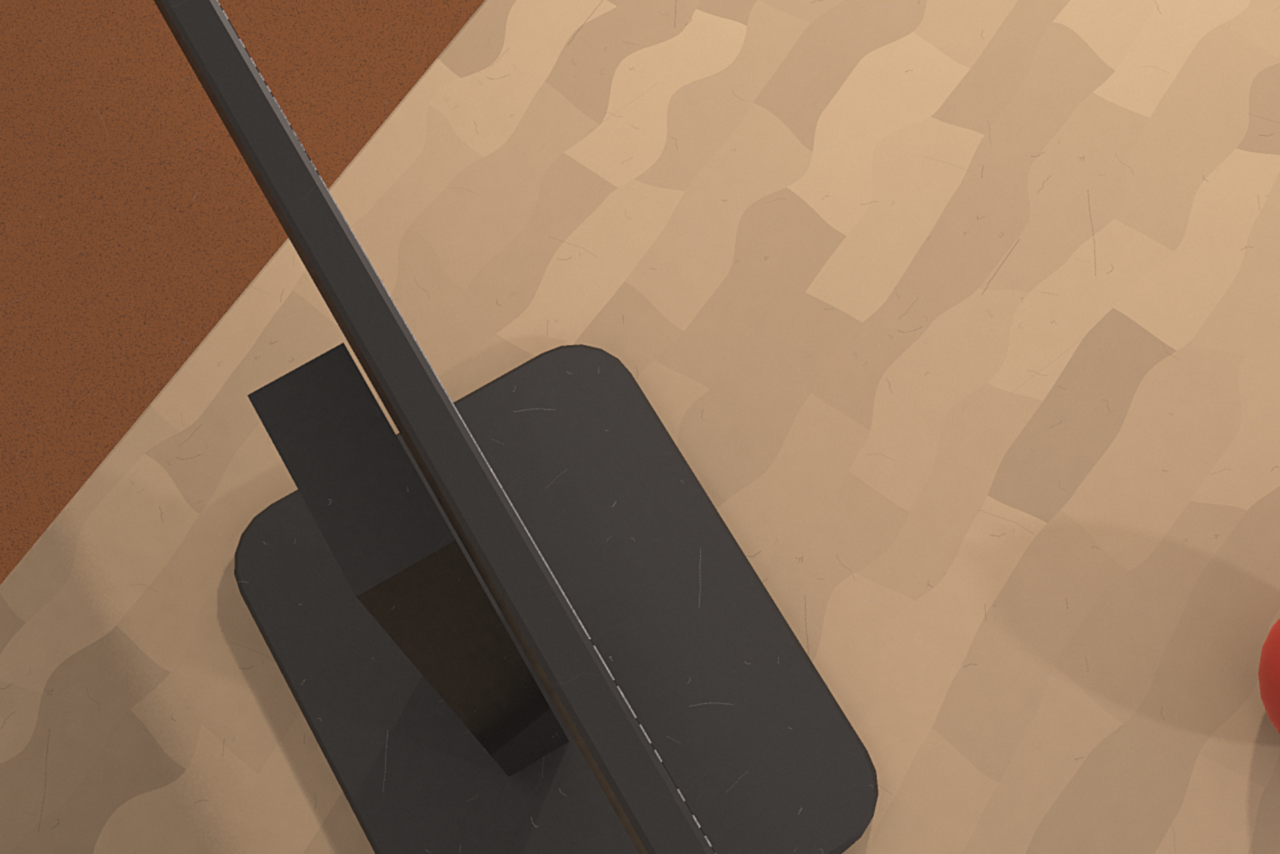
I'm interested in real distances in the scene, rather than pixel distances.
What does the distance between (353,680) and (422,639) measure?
225 mm

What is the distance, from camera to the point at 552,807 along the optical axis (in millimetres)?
649

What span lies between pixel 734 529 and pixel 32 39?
1324mm

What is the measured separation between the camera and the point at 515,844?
2.117 ft

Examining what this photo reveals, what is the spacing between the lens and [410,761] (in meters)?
0.66

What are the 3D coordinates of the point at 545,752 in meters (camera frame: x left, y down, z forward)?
(0.034, 0.116, 0.650)

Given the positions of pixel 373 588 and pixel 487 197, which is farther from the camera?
pixel 487 197

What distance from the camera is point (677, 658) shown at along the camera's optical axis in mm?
664

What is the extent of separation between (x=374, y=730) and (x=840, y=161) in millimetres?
291

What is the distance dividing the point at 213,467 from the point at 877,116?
301 millimetres

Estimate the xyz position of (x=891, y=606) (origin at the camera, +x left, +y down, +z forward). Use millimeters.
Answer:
(-93, 67, 676)

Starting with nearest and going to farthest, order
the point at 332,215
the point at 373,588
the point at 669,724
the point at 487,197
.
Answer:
the point at 332,215
the point at 373,588
the point at 669,724
the point at 487,197

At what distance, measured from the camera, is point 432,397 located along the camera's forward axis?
27.7 centimetres

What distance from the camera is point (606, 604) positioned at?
26.46 inches

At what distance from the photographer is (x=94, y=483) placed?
710 millimetres

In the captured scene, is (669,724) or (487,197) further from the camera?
(487,197)

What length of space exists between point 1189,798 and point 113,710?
394mm

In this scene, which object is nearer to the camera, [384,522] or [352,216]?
[384,522]

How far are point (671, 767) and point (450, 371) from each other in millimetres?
180

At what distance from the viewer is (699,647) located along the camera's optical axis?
26.18 inches

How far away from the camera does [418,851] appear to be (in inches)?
25.45

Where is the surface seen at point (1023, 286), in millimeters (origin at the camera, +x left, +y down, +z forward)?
(-151, -55, 715)

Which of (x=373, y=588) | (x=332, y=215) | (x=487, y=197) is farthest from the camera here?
(x=487, y=197)
